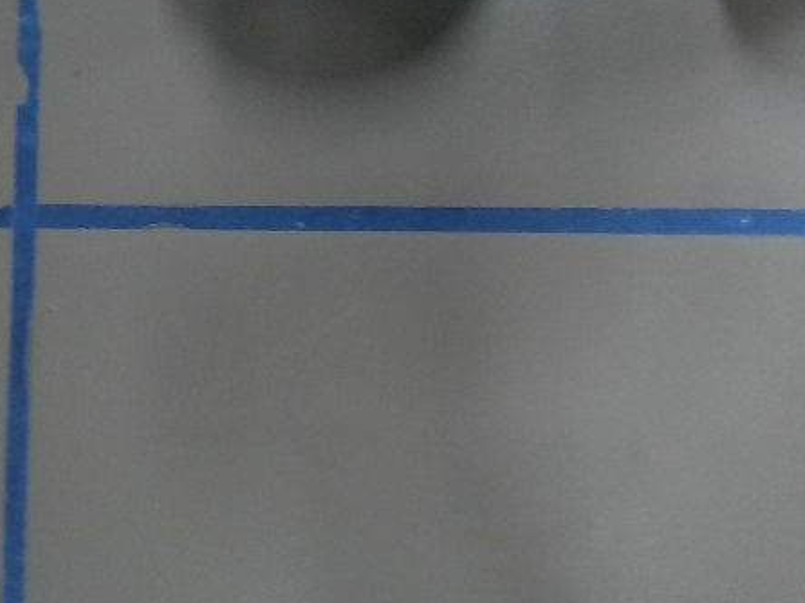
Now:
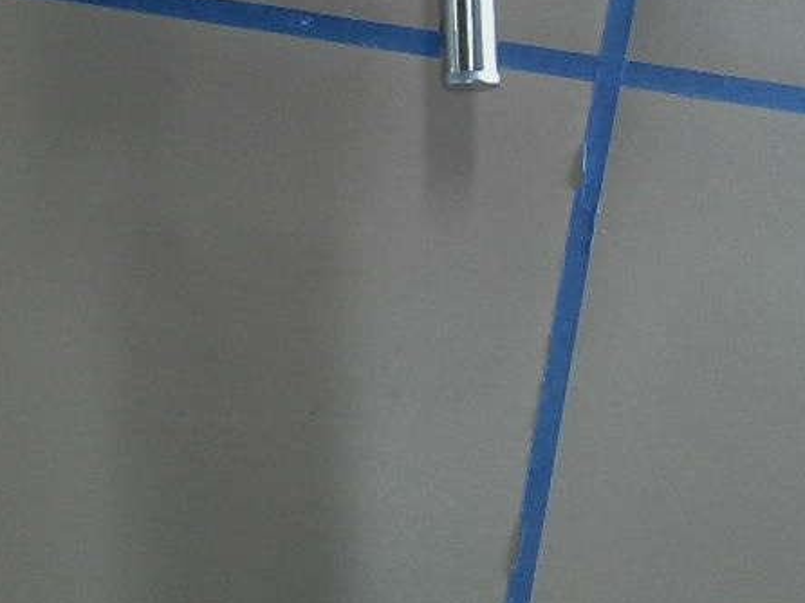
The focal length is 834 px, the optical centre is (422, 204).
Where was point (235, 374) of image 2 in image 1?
[717, 593]
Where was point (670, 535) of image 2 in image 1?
out of view
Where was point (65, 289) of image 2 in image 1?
[529, 524]
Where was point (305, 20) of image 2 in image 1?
[745, 218]
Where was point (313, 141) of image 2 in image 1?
[768, 340]
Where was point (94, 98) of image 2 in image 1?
[537, 325]
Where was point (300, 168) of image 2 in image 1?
[759, 369]
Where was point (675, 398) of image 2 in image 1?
out of view
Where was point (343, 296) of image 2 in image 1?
out of view
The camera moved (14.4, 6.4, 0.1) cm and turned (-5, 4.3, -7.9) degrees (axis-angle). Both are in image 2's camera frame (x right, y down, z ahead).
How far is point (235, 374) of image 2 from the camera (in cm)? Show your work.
Match in image 1: (717, 593)
Lens distortion: small
Without the rotation = (717, 593) rotated by (5, -4.3, 7.9) degrees = (591, 531)
Parallax in x = 591 - 235 = 356 px
Pixels from centre = 591 - 422 = 169 px
Depth = (focal length × move right - pixels from centre × move ahead) / parallax = (834 × 14.4 - 169 × 0.1) / 356 = (12009.6 - 16.9) / 356 = 11992.7 / 356 = 33.7 cm
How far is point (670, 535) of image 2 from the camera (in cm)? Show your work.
Match in image 1: out of view, so can't triangulate
Estimated depth ≈ 34.1 cm
